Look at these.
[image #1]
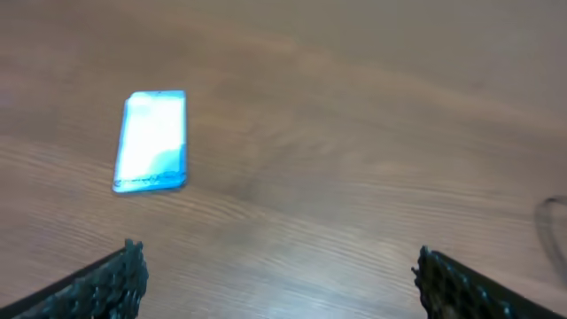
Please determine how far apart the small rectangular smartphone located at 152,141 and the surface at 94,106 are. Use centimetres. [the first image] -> roughly 10.7 cm
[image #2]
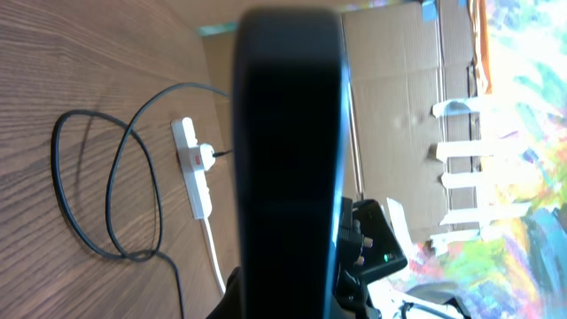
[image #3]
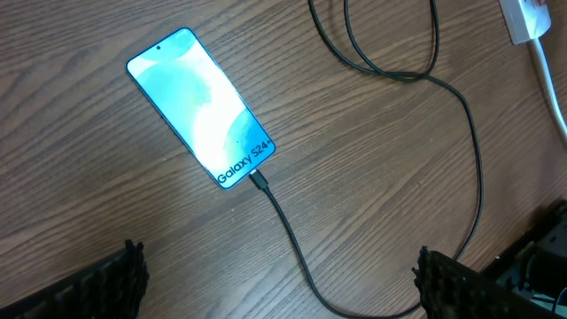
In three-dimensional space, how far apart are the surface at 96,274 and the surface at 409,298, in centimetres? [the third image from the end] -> roughly 31.7 cm
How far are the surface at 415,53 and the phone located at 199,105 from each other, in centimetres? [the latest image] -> roughly 29.3 cm
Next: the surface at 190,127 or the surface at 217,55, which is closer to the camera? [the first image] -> the surface at 190,127
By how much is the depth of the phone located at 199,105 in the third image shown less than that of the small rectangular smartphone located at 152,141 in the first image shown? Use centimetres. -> 6.9 cm
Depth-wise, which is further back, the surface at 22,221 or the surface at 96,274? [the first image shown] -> the surface at 22,221
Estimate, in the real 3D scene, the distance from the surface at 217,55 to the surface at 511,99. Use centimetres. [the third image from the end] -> roughly 56.3 cm
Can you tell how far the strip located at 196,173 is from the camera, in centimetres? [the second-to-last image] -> roughly 57.8 cm
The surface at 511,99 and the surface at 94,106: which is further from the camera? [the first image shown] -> the surface at 511,99
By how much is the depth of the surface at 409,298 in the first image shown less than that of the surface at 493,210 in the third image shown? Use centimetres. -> 14.3 cm
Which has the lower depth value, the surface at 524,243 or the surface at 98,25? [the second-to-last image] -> the surface at 98,25
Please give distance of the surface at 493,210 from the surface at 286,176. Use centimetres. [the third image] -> roughly 35.1 cm
